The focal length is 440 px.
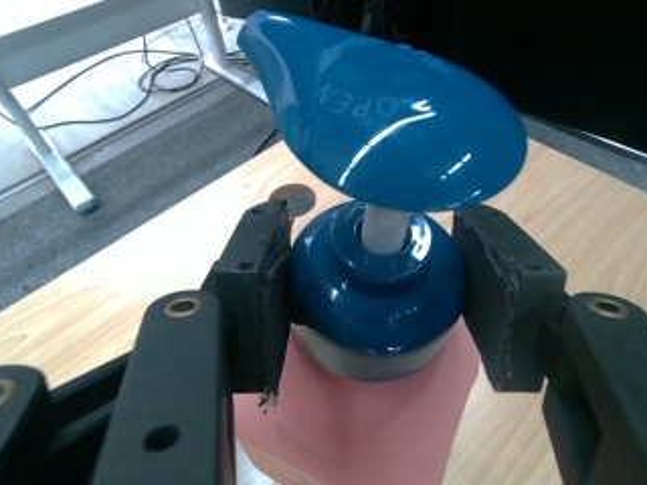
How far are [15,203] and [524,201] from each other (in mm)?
1564

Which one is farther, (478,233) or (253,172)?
(253,172)

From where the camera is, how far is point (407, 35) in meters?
1.434

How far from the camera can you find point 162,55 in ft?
6.486

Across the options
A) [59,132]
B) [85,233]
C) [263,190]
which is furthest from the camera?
[59,132]

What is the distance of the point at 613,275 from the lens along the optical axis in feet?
1.181

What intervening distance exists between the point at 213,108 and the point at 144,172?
1.276ft

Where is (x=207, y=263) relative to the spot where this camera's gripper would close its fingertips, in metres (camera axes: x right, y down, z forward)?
(-0.122, 0.017, 0.298)

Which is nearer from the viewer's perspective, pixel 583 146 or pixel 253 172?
pixel 253 172

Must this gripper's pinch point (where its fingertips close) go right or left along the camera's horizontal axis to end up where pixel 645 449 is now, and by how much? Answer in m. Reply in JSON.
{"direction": "right", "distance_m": 0.020}

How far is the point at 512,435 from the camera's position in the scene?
290 mm

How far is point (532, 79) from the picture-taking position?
121.6 cm

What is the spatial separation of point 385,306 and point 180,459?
46 mm

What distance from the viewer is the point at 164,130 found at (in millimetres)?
1623

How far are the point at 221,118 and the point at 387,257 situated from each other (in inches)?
66.13

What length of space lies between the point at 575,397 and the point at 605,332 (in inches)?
0.46

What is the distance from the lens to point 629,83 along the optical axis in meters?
1.046

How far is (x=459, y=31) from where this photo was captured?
1283 mm

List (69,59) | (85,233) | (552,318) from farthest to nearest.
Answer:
1. (69,59)
2. (85,233)
3. (552,318)

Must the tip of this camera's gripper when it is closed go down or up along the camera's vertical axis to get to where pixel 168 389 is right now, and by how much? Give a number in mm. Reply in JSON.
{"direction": "down", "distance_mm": 16}

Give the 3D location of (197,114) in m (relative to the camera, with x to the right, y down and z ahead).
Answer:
(-0.473, -0.482, 1.670)

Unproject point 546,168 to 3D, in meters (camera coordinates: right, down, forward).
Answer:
(0.234, -0.077, 0.447)

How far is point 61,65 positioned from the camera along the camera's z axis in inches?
57.22

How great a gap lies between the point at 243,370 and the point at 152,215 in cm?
137.4

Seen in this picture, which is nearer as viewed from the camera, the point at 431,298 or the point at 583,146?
the point at 431,298

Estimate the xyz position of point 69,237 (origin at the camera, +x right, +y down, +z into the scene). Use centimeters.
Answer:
(-74.7, -1.5, 132.4)

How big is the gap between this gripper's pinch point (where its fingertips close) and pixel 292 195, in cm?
35.3
